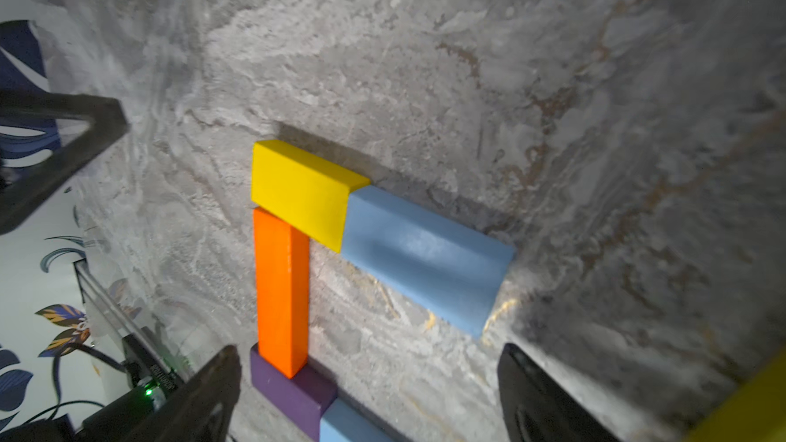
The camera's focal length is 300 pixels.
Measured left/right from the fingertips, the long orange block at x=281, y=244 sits 2 inches left.
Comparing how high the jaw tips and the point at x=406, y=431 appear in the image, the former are higher.
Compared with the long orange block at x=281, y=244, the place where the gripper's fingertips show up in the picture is lower.
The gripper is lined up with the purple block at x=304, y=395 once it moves 2 inches left and 3 inches down.
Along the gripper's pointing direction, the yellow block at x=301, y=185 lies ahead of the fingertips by 2 inches.
